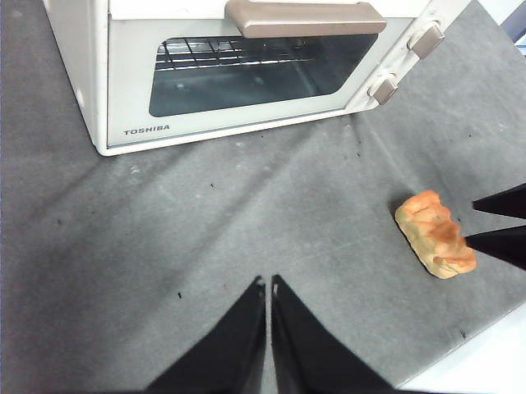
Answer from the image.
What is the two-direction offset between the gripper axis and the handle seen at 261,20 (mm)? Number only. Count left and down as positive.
(5, -95)
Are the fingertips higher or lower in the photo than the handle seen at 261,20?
Lower.
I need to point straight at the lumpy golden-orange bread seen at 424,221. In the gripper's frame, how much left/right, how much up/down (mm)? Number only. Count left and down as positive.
(-183, 109)
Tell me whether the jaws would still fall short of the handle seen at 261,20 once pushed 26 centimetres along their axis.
Nope.
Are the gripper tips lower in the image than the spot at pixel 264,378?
Nope.
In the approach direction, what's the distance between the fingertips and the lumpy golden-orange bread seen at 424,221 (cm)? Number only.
28.9
